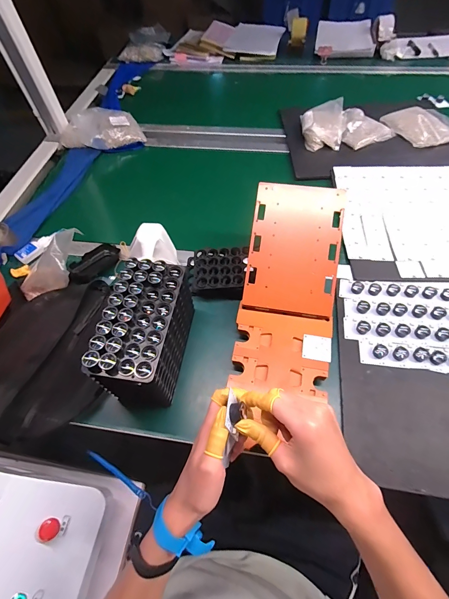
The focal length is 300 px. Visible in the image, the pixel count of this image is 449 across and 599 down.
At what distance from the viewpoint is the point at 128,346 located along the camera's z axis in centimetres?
42.0

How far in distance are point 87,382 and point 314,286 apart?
1.405ft

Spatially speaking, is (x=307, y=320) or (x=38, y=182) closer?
(x=307, y=320)

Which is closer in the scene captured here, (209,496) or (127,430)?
(209,496)

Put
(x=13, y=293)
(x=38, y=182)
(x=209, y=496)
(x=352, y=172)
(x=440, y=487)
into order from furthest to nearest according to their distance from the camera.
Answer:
1. (x=38, y=182)
2. (x=352, y=172)
3. (x=13, y=293)
4. (x=440, y=487)
5. (x=209, y=496)

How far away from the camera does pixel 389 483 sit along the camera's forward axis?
0.435m

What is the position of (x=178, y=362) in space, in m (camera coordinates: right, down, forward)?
(-0.080, 0.110, 0.526)

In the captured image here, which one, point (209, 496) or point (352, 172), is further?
point (352, 172)

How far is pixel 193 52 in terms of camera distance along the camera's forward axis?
1.185 m

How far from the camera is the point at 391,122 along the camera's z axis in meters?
0.888

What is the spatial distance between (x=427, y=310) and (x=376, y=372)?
6.83 inches

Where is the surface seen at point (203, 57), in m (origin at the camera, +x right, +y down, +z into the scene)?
(-0.083, -0.949, 1.183)

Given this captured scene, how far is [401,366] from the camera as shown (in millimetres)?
515

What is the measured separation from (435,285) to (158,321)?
0.537 m

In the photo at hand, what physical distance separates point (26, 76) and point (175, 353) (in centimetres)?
93.9

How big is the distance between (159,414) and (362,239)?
1.825ft

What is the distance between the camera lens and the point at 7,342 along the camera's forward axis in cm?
52.7

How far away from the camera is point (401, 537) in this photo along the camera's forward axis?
0.308m

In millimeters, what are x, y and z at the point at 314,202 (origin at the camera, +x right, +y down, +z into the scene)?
(164, -176, 551)

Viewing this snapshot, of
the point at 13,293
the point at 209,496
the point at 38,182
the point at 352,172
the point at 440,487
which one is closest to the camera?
the point at 209,496

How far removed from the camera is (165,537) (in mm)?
318

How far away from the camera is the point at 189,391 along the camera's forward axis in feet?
1.773

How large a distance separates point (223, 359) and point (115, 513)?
0.369 m
